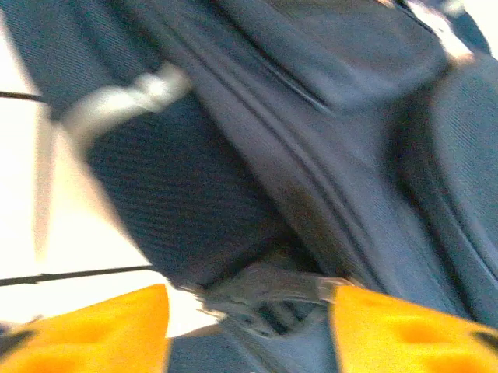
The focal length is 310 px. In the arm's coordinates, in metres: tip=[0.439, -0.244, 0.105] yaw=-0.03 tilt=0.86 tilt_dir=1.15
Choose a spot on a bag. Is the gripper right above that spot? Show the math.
Bag: at (327, 92)
Going straight down, the gripper lands at: (223, 297)
Gap right in the picture ~ 0.026 m
Gap up in the picture ~ 0.073 m
Picture right, in the arm's axes = (cos(yaw), sin(yaw)) = (cos(-0.03), sin(-0.03)) = (1.000, -0.030)
Picture up, in the arm's axes = (-sin(yaw), cos(yaw)) = (0.030, 1.000)
Move = gap right * picture right + gap up * picture up = 0.026 * (1.000, -0.030) + 0.073 * (0.030, 1.000) = (0.028, 0.072) m
Target = tip + move = (0.439, -0.244) + (0.028, 0.072) = (0.467, -0.172) m
Length of the move = sqrt(0.028**2 + 0.072**2) = 0.077 m
Lined up (within 0.02 m)? 0.077 >= 0.02, so no
